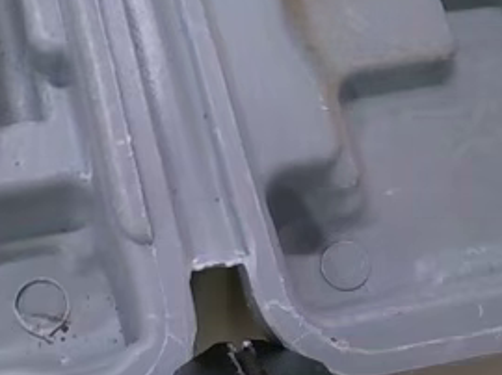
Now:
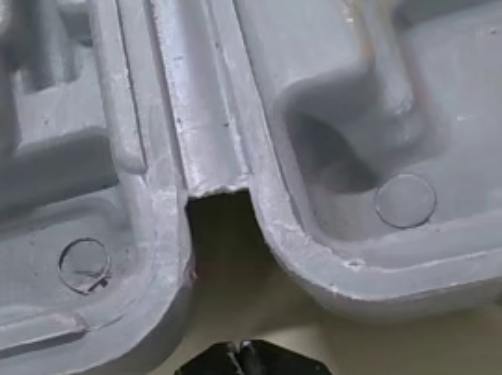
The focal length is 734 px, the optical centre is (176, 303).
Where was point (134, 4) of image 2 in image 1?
moved
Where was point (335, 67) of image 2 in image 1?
moved
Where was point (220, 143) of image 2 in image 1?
moved
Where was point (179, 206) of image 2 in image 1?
moved
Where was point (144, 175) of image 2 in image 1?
moved
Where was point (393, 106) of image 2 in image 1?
moved
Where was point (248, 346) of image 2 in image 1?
on the gripper
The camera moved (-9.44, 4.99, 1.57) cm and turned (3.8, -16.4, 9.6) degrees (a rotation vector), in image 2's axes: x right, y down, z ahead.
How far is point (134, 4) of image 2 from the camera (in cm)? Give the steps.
Match in image 1: it moved, so can't triangulate
Depth ~ 10.2 cm
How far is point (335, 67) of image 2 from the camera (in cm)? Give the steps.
Match in image 1: it moved, so can't triangulate
Depth ~ 9.8 cm
